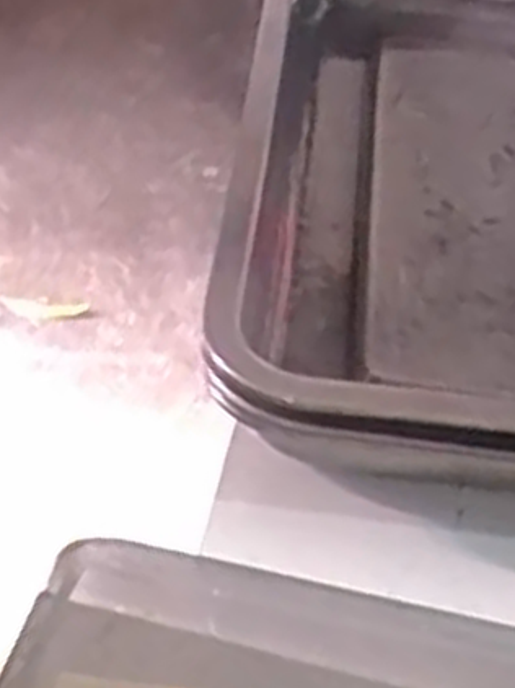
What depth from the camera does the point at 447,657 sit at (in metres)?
0.41

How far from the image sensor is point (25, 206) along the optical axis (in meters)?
1.77

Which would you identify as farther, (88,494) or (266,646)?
(88,494)

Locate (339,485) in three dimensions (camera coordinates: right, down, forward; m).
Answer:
(0.031, 0.054, 0.468)

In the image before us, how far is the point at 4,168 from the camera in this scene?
5.934 feet

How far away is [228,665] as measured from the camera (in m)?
0.40

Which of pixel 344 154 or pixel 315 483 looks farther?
pixel 344 154

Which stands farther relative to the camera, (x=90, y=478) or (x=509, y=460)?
(x=90, y=478)

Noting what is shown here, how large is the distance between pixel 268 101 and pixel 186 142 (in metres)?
1.36

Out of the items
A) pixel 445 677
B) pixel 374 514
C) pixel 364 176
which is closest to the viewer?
pixel 445 677

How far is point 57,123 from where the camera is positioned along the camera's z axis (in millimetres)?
1957

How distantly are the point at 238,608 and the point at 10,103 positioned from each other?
1704 millimetres

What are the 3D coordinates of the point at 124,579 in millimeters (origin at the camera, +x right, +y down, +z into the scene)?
(-46, 81, 419)

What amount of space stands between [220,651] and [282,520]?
0.07 m

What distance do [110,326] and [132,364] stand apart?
7.1 centimetres

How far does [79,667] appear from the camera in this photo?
39.3 cm

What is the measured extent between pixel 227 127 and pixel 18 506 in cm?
65.2

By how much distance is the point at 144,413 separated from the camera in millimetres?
1562

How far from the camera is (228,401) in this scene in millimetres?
432

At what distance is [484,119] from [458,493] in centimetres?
26.9

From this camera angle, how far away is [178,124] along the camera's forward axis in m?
1.91

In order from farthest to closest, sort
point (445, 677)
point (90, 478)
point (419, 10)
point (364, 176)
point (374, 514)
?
point (90, 478) → point (419, 10) → point (364, 176) → point (374, 514) → point (445, 677)

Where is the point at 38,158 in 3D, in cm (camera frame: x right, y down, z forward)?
(-32.3, -26.9, 185.1)
